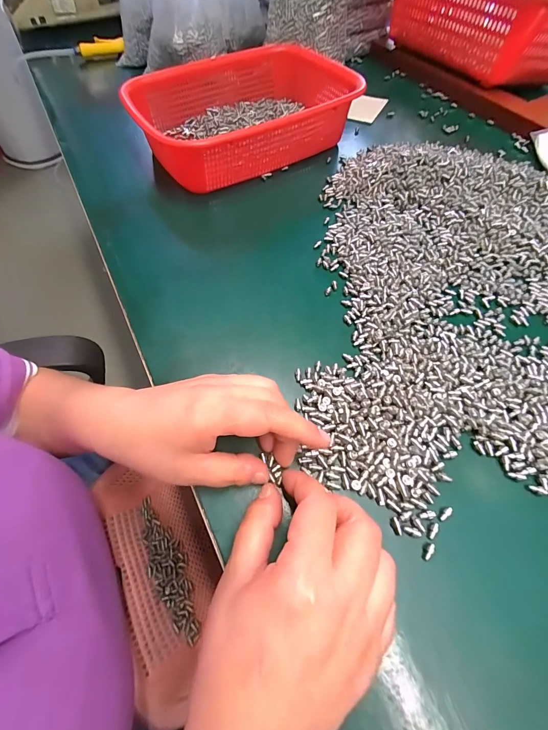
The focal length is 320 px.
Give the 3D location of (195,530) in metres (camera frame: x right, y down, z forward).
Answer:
(-0.095, 0.192, 0.401)

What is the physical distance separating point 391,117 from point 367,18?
25.6cm

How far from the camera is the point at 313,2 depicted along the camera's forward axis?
17.16 inches

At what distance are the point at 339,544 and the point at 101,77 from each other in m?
0.995

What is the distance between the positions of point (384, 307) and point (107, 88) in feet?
2.938

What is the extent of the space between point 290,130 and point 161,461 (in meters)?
0.388

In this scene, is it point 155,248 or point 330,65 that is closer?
point 155,248

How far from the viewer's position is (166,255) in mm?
349

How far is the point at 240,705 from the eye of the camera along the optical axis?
15.4 cm

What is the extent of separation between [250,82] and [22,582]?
2.108ft

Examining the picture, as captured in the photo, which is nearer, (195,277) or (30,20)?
(195,277)

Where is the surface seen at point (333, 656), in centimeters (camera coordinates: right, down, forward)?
(2.5, 12.6, 15.8)

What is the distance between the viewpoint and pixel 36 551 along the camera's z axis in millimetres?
209

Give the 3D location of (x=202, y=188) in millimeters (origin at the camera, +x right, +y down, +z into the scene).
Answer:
(-91, -224, 378)

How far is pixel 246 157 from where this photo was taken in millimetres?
360

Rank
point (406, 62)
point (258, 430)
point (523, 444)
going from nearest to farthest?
point (258, 430)
point (523, 444)
point (406, 62)

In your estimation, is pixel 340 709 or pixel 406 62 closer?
pixel 340 709

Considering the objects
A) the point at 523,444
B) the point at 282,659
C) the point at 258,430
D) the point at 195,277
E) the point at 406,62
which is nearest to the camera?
the point at 282,659

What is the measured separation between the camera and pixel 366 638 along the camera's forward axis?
0.167m

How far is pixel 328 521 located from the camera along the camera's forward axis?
0.604 feet

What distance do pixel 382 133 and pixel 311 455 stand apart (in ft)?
1.694

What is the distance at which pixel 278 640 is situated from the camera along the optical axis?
155 mm

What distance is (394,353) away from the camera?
274mm
